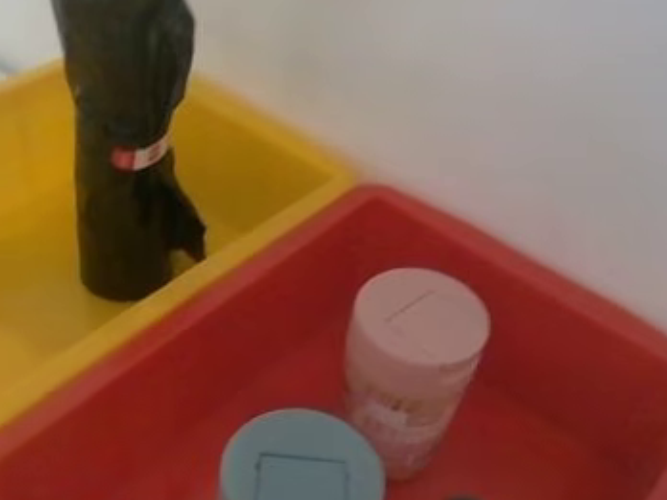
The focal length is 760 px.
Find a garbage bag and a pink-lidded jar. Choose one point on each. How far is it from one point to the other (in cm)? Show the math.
Garbage bag: at (123, 18), depth ≈ 26.4 cm
Pink-lidded jar: at (416, 336), depth ≈ 26.9 cm
Offset across the image ≈ 15.3 cm
Depth offset = 26.9 - 26.4 = 0.5 cm
Straight-line distance = √(offset across the image² + depth offset²) = √(15.3² + 0.5²) = 15.3 cm
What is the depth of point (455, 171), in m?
0.337
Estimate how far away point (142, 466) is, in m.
0.310
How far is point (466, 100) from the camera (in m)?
0.315
